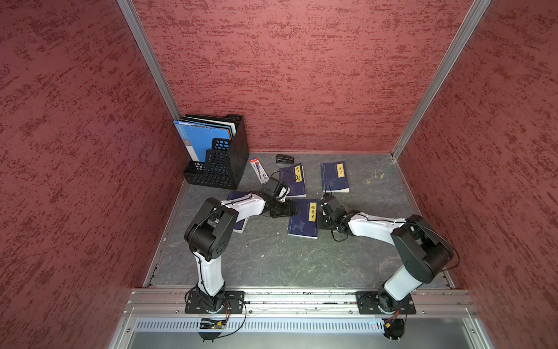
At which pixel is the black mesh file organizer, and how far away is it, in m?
(225, 154), 0.867 m
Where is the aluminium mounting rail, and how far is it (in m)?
(428, 302), 0.772 m
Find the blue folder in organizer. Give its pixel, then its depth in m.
(199, 140), 0.927 m
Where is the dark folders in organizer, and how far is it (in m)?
(230, 124), 0.917 m
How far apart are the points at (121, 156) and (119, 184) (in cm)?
9.5
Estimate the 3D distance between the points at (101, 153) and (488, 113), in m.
1.241
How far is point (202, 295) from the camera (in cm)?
64.7
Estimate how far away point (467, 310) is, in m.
0.746
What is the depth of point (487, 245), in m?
0.702
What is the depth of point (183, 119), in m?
0.932
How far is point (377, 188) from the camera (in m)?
1.085
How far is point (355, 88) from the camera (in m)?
0.952
